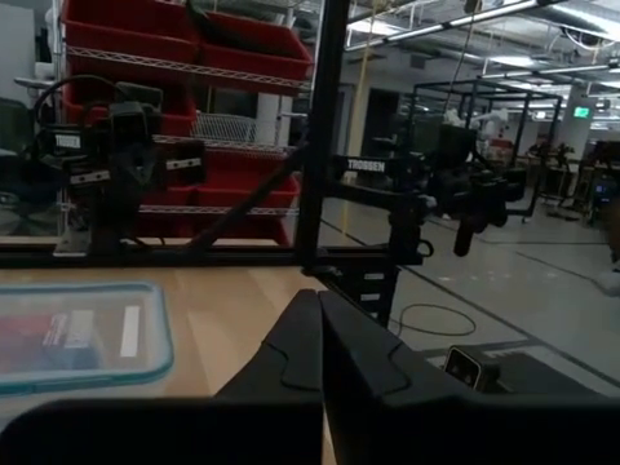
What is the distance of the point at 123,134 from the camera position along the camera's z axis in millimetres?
541

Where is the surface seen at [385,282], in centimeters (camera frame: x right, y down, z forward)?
(16.3, 10.9, 92.5)

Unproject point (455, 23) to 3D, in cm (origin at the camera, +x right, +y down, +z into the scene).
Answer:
(160.6, -232.1, 475.6)

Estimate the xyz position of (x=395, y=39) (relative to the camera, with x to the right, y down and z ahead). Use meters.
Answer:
(0.963, -2.189, 4.811)

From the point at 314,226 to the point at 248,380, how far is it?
744 mm

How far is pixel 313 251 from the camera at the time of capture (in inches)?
31.98

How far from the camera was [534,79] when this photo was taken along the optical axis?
5.057 m

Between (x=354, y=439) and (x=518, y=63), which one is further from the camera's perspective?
(x=518, y=63)

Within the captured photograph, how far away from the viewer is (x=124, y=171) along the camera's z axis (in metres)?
0.526

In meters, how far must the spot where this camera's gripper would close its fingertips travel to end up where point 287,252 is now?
0.698

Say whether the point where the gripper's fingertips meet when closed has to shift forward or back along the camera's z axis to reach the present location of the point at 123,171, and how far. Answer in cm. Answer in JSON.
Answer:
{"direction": "forward", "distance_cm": 41.7}

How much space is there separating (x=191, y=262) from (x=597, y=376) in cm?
210.7

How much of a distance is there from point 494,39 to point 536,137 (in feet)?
3.999

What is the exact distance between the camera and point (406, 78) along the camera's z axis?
4.983 meters

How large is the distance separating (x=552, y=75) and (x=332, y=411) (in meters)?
5.977

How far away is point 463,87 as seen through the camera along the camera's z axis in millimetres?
4855

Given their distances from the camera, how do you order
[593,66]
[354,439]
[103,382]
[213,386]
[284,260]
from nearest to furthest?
[354,439] < [103,382] < [213,386] < [284,260] < [593,66]

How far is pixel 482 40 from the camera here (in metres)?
4.871

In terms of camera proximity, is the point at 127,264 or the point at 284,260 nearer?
the point at 127,264

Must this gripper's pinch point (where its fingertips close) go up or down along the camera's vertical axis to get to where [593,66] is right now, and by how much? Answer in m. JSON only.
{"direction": "up", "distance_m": 1.898}

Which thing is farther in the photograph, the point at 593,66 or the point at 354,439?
the point at 593,66

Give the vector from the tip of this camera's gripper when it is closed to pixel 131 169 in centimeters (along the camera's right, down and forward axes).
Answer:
(-23.4, -10.1, 41.4)

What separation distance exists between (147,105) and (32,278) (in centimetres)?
30.2

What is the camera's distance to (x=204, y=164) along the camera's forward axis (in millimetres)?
592

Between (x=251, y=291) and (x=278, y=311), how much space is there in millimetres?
76

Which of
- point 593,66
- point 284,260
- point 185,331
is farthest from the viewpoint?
point 593,66

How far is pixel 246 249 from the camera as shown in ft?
2.604
